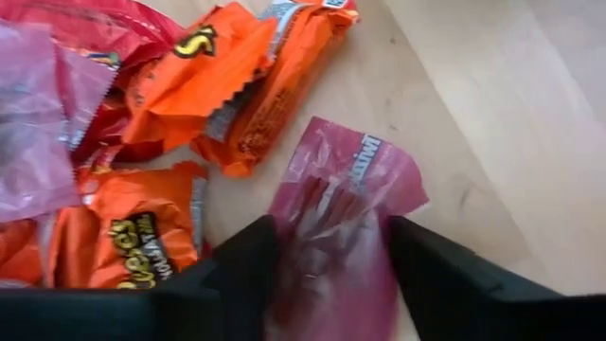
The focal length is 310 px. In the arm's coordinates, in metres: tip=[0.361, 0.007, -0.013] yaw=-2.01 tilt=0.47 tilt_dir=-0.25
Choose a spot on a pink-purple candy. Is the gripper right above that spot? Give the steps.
Pink-purple candy: pixel (337, 223)
Where the gripper would land: (334, 225)
Gap right in the picture ≈ 0.000 m
Gap up in the picture ≈ 0.001 m
Picture right, in the arm's axes = (cos(yaw), sin(yaw)) = (cos(-2.01), sin(-2.01)) = (-0.425, -0.905)
Picture up, in the arm's axes = (-sin(yaw), cos(yaw)) = (0.905, -0.425)
Move = gap right × picture right + gap up × picture up = 0.000 × (-0.425, -0.905) + 0.001 × (0.905, -0.425) = (0.001, 0.000) m
Goal = tip + move = (0.361, 0.007) + (0.001, 0.000) = (0.362, 0.007) m
Distance to move = √(0.001² + 0.000²) = 0.001 m
Lined up (within 0.02 m)? 0.001 < 0.02, so yes
